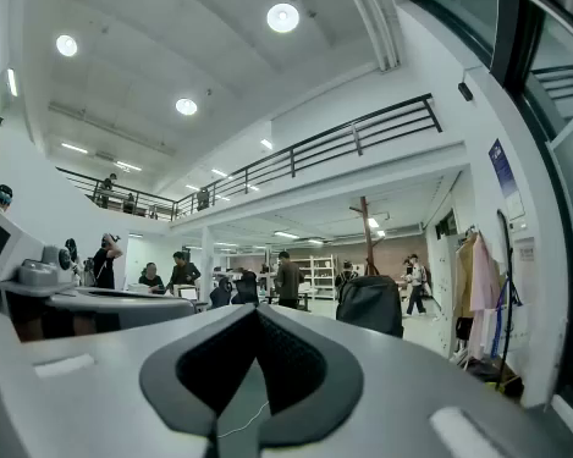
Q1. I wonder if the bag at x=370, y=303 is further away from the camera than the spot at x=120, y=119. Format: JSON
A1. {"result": false}

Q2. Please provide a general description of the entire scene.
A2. The photo shows a spacious white indoor workspace with a high ceiling, bright lights and an upper level bordered by a dark railing. Several people are standing or working on the lower floor, and others are visible on the upper level. A black backpack stands beyond the pale surface in the foreground, and garments hang on a rack to the right.

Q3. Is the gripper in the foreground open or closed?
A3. It is open.

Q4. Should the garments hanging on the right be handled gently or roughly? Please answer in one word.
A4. Gently

